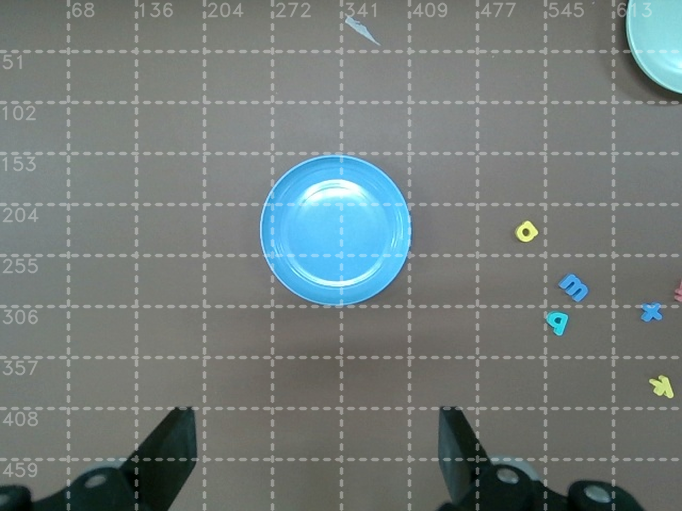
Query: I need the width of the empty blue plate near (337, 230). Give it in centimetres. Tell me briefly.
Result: 20.0 cm wide.
